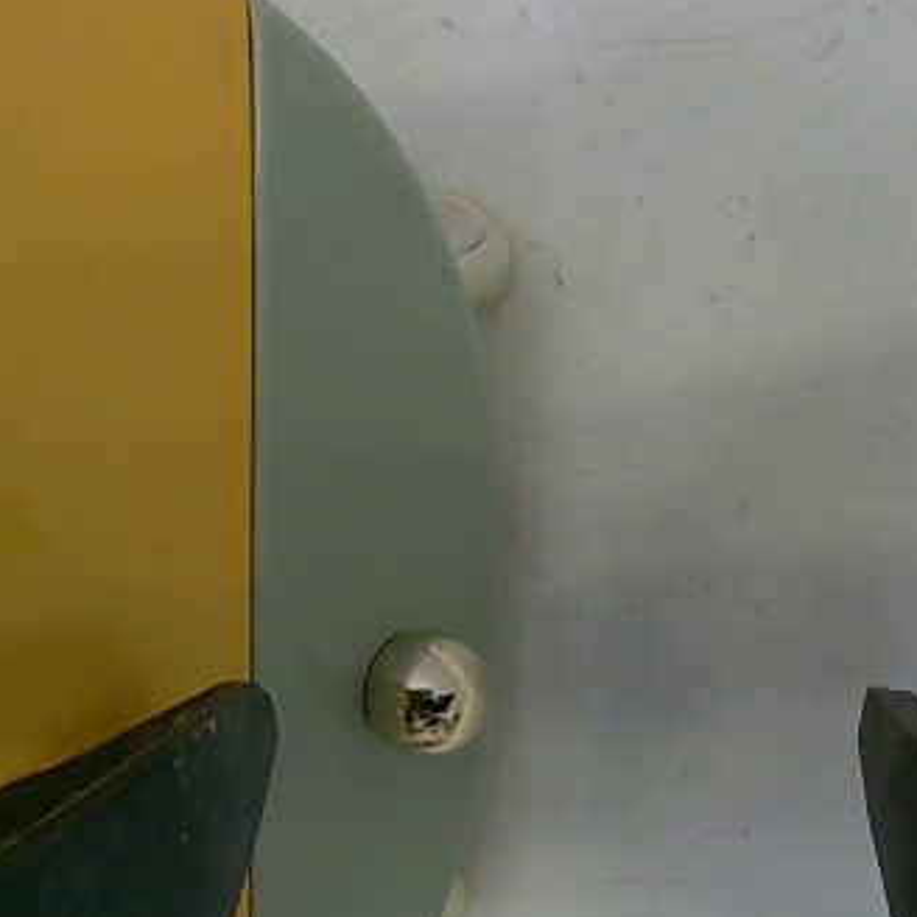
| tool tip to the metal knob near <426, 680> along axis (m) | 0.025 |
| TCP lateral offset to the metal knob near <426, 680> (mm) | 25 left |
